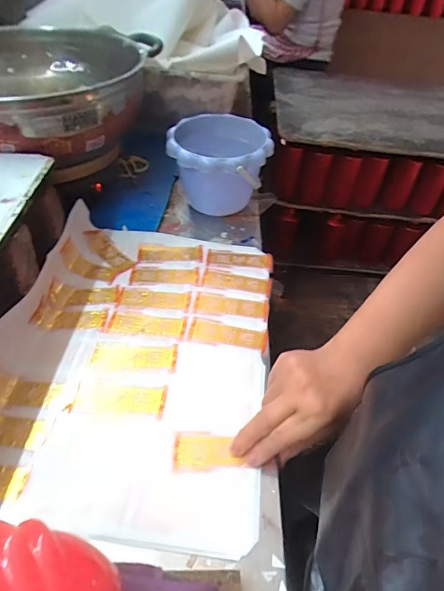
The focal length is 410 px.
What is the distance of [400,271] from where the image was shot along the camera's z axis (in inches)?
16.78

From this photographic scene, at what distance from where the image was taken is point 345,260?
1.54 m

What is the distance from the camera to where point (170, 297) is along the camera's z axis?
525 millimetres

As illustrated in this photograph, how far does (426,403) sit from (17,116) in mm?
501

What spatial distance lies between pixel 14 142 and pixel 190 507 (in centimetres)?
44.8

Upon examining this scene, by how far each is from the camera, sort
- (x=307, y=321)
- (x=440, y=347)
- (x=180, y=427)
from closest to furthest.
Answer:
1. (x=440, y=347)
2. (x=180, y=427)
3. (x=307, y=321)

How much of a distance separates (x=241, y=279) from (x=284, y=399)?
22.8 centimetres

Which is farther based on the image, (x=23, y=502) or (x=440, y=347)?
(x=23, y=502)

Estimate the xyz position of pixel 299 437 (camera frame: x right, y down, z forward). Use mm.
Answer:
(67, 123, 352)

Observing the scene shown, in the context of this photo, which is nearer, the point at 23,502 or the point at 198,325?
the point at 23,502

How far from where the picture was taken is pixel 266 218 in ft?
4.65

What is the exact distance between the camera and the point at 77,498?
1.152 feet

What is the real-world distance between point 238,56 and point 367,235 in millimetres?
888

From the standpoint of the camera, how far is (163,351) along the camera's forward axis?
1.517 feet

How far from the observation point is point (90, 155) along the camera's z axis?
21.72 inches

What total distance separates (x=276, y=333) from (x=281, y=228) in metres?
0.43

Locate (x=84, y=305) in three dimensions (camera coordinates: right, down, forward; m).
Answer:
(-0.173, 0.012, 0.511)

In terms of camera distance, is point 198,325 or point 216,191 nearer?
point 198,325

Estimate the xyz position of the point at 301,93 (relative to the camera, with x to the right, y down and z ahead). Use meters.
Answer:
(0.296, -0.752, 1.516)

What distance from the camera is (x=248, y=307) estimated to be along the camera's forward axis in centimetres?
52.1

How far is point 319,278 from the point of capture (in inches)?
58.89

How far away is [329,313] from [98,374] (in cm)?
98.7

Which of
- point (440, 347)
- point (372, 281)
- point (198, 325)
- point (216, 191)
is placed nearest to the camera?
point (440, 347)
